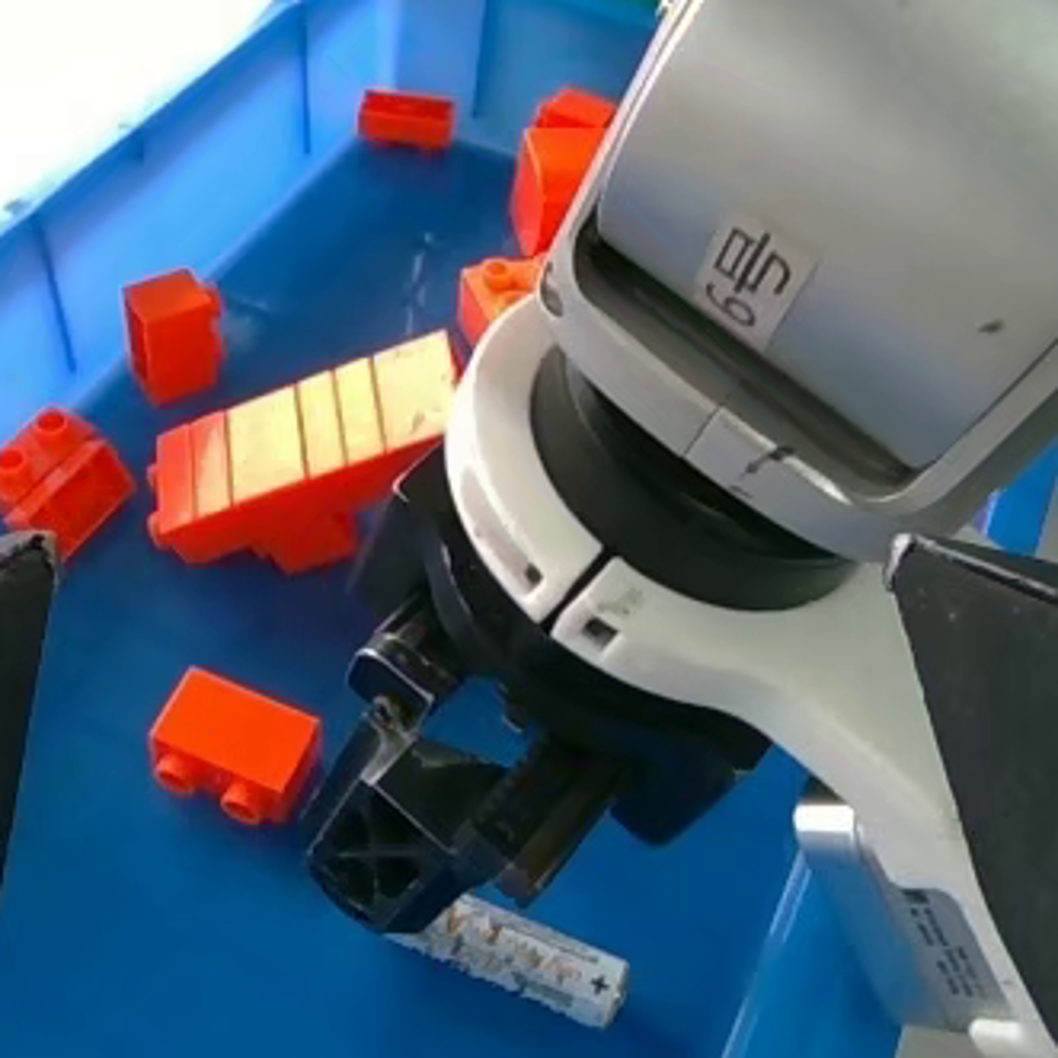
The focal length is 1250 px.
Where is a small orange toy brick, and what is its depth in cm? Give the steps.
Location: (228, 743)
Opposite edges: (213, 793), (258, 694)
Size in pixels = √((258 - 213)² + (793 - 694)²) = 109 px
Real size ≈ 2.0 cm
Distance = focal length · real size / size in pixels = 1250 · 2.0 / 109 = 22.9 cm
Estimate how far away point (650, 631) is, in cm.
15.1
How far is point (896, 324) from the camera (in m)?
0.118
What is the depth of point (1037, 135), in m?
0.108
